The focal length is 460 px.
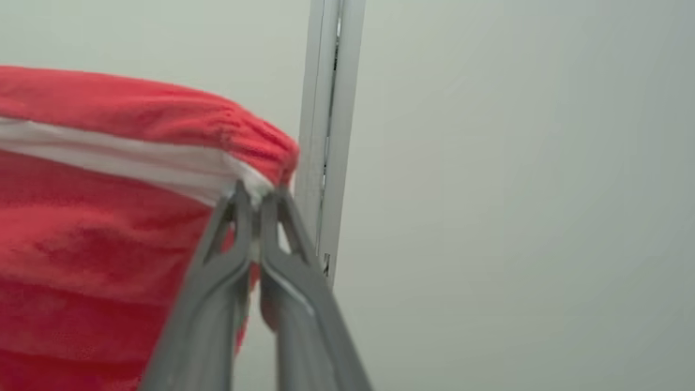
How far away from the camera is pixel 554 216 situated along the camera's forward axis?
1.884 feet

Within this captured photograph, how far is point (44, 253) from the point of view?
12.8 centimetres

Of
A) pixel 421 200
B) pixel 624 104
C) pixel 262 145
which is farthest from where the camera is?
pixel 421 200

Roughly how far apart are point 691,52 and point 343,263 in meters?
0.44

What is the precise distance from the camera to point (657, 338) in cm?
57.0

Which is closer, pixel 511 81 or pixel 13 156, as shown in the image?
pixel 13 156

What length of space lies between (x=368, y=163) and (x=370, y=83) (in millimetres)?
103

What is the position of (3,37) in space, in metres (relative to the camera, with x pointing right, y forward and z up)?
(-0.631, 0.732, 0.291)

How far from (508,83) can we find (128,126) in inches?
20.39

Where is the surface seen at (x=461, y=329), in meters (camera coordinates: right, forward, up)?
(0.141, 0.626, -0.169)

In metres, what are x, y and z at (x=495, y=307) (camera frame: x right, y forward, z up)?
(0.177, 0.611, -0.136)

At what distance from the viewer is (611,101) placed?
0.53 m

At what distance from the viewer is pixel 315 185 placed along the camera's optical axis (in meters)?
0.64

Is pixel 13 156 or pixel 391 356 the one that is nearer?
pixel 13 156

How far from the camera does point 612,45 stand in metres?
0.52

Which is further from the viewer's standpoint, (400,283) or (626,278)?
(400,283)

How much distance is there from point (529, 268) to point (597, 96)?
8.17 inches

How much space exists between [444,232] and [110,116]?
0.54m

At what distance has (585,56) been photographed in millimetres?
529

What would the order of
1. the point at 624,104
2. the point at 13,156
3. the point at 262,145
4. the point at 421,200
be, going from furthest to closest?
the point at 421,200 → the point at 624,104 → the point at 13,156 → the point at 262,145

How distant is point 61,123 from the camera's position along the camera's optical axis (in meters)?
0.12

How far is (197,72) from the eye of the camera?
648 millimetres

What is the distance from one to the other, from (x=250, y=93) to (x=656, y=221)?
1.634 ft
